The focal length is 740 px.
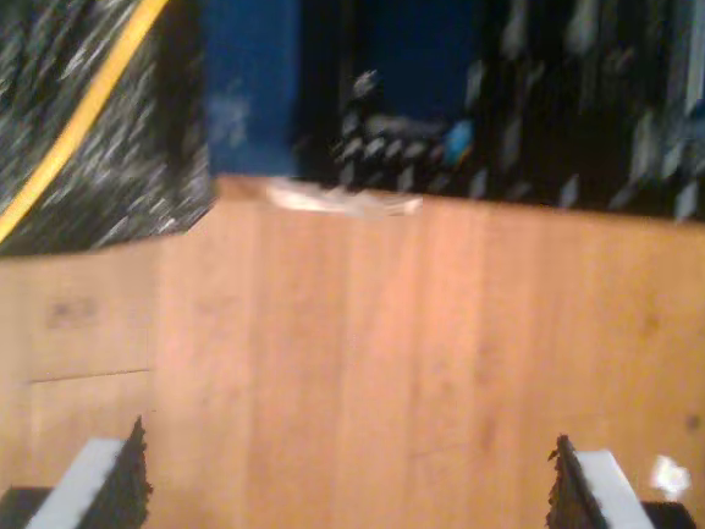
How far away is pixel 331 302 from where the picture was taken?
0.428m

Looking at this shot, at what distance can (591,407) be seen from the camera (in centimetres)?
58.9

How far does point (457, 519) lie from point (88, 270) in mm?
314

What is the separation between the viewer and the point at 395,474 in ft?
1.566

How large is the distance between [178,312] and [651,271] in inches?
15.89

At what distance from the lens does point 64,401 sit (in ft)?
1.150

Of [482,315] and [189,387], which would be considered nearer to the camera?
[189,387]

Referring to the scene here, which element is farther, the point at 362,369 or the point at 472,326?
the point at 472,326

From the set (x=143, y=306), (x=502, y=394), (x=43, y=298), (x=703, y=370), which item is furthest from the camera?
(x=703, y=370)

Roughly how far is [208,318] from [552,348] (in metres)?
0.277

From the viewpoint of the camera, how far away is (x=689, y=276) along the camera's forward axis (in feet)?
2.107

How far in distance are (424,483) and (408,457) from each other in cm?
2.6

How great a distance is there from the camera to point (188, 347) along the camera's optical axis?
38.3cm

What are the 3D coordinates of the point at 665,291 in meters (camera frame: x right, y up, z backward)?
(0.261, -0.022, -0.624)

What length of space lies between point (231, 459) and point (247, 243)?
0.120m

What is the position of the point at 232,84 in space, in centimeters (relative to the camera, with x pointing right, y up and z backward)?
(-5.6, 8.4, -34.9)

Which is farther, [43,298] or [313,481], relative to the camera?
[313,481]

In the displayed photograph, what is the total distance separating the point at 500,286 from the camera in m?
0.503

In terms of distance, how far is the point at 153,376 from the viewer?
37.4 cm

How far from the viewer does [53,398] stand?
0.347 m

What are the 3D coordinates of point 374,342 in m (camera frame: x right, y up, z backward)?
(0.013, -0.047, -0.450)

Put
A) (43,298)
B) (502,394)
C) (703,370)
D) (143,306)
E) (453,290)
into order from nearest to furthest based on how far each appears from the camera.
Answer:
(43,298) < (143,306) < (453,290) < (502,394) < (703,370)

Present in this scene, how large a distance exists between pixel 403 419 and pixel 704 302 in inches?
13.54
